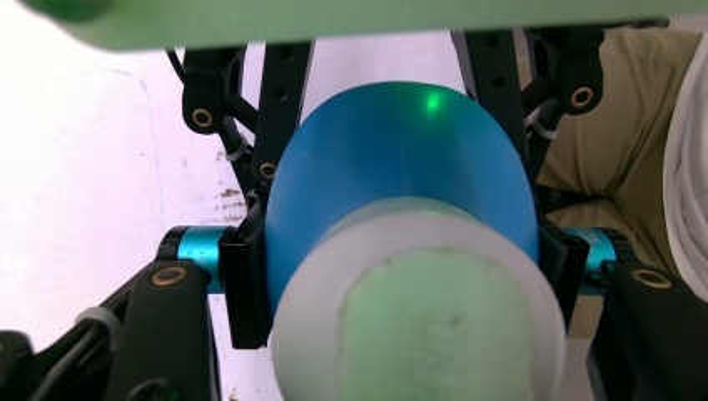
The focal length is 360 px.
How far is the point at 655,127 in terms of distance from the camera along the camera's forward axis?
387 mm

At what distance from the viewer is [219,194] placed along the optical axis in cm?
30.9

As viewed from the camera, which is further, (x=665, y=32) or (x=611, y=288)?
(x=665, y=32)

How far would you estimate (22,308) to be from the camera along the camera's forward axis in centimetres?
32.3

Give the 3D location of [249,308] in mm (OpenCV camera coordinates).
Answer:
(-24, 25, 84)

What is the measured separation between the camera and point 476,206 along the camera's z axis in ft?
0.207

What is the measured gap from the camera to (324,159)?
63mm

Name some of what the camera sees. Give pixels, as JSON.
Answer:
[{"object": "white cap", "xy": [413, 301]}]

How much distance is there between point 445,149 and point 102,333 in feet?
0.230

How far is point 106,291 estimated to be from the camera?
318 mm

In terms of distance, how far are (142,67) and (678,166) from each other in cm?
52.7

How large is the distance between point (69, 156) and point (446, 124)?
0.368 metres

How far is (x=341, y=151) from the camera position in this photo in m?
0.062

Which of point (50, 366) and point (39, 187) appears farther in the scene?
point (39, 187)

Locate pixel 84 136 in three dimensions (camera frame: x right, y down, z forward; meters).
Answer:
(-0.235, -0.056, 0.313)

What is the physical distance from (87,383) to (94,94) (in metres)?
0.330

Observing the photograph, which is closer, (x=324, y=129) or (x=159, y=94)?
(x=324, y=129)

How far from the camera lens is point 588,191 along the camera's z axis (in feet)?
1.506
